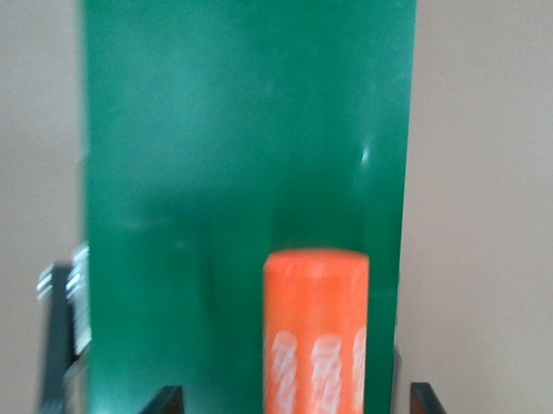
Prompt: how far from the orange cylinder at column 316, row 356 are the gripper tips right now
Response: Approximately 2.0 cm.

